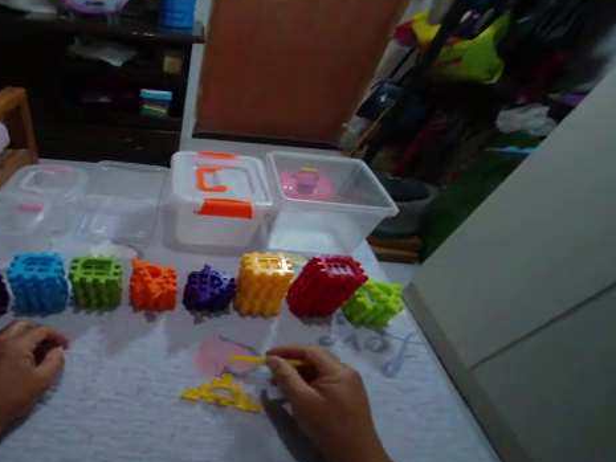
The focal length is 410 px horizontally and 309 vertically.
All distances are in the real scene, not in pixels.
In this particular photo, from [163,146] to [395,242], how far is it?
1137mm

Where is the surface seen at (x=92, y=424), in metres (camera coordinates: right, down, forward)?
(-0.185, 0.229, 0.310)

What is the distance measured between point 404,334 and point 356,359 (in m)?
0.086

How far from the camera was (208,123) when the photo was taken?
2481 millimetres

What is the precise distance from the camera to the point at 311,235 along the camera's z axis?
0.647 metres

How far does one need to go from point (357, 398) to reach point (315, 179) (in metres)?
1.258

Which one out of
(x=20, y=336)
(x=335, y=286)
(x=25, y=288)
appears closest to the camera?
(x=20, y=336)

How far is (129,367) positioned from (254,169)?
432 mm

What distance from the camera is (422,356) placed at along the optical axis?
519 mm

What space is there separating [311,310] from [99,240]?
0.327 metres

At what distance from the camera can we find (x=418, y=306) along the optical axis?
1384 millimetres

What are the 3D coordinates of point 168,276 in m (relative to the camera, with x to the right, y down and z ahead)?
(-0.156, 0.068, 0.445)

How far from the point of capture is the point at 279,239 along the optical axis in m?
0.634

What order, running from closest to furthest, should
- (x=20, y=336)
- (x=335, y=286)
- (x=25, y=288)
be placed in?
1. (x=20, y=336)
2. (x=25, y=288)
3. (x=335, y=286)

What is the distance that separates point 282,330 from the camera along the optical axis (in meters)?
0.491

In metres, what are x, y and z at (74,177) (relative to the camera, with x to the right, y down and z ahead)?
(-0.343, -0.113, 0.562)

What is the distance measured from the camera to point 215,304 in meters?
0.483

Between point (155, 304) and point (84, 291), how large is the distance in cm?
8.3

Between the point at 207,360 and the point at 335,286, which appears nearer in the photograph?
the point at 207,360

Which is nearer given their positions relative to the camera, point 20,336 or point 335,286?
point 20,336

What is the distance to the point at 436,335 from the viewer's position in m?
1.264

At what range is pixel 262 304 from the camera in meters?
0.489
